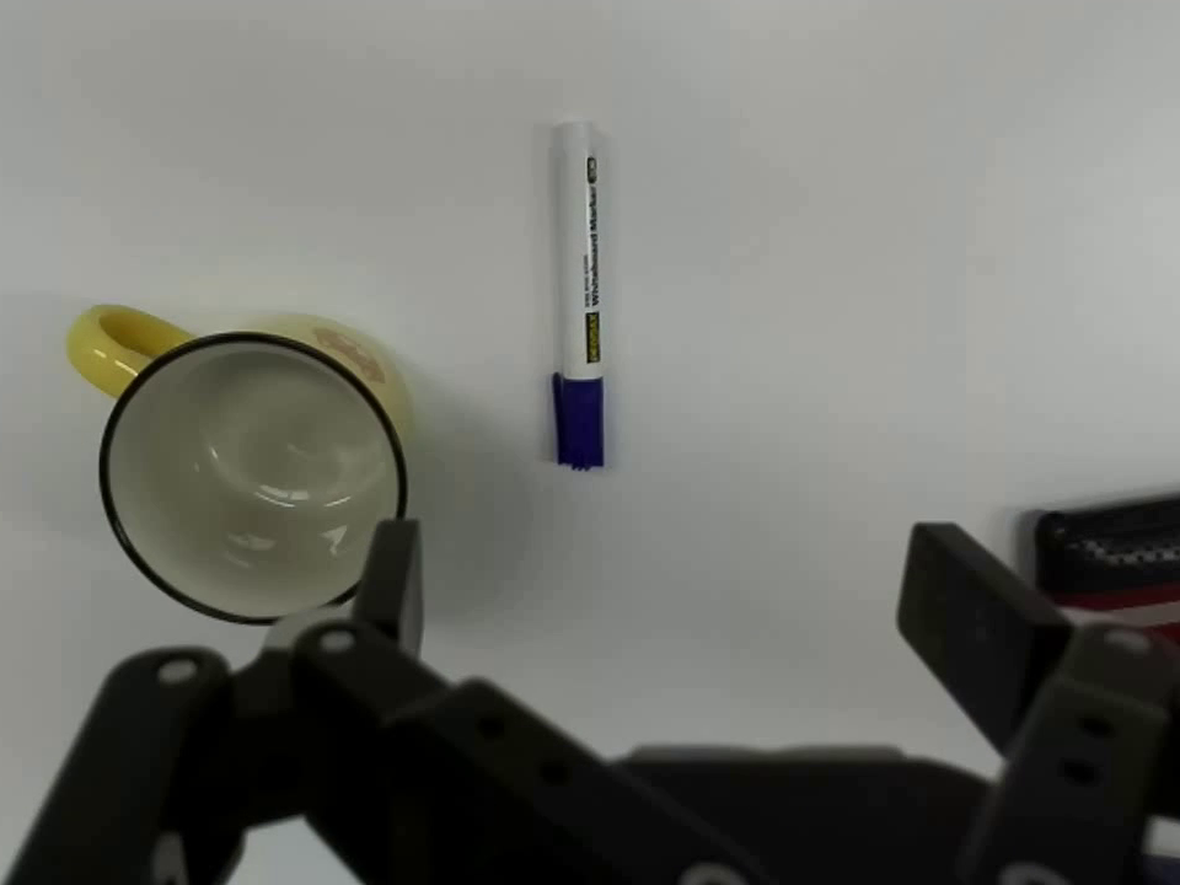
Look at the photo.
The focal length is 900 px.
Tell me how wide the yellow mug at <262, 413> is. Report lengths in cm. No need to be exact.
Roughly 9 centimeters.
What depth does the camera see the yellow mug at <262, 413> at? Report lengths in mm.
Roughly 355 millimeters.
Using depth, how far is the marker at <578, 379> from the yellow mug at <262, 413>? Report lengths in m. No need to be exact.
Roughly 0.12 meters.
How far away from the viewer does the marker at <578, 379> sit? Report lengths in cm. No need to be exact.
Roughly 35 centimeters.
